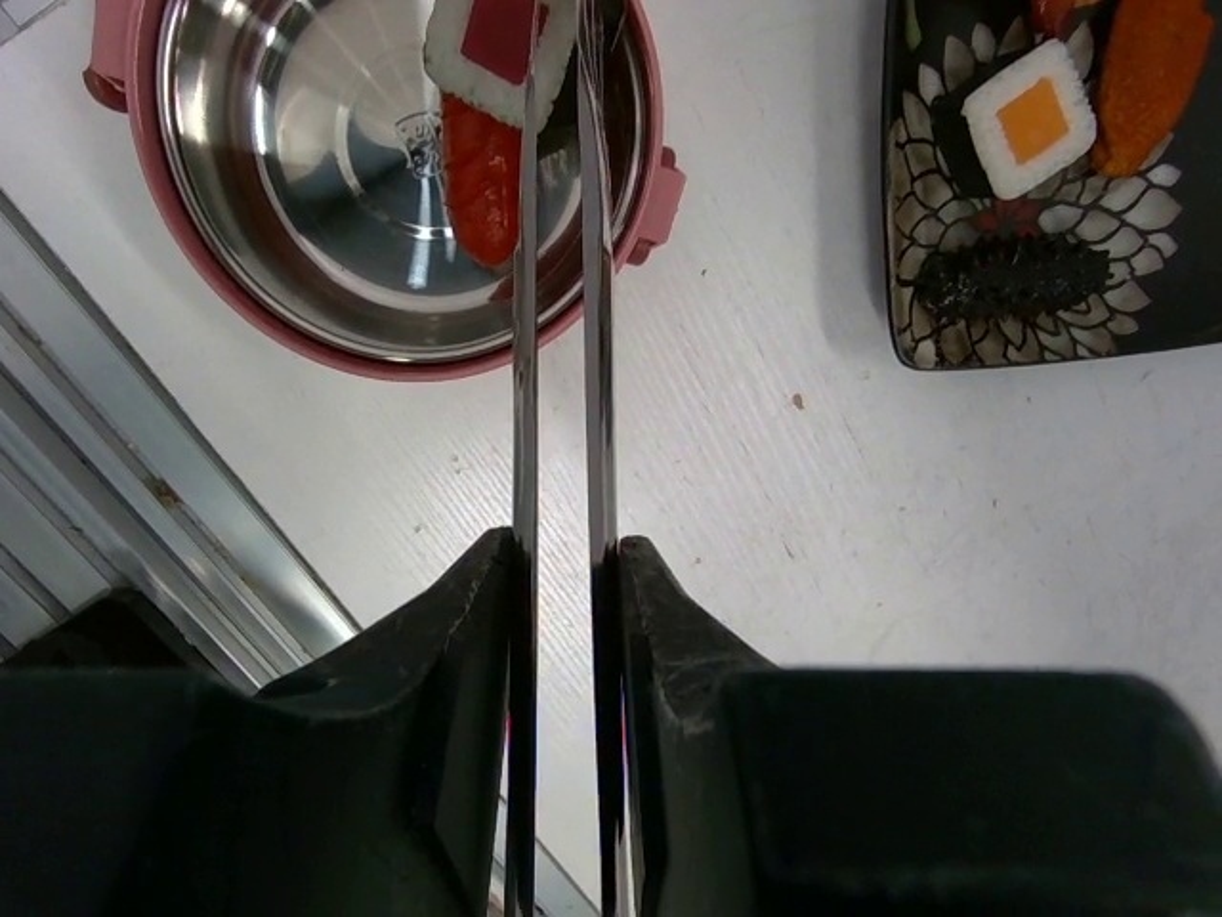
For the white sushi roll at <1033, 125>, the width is 0.041 m.
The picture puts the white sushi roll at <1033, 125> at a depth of 0.251 m.
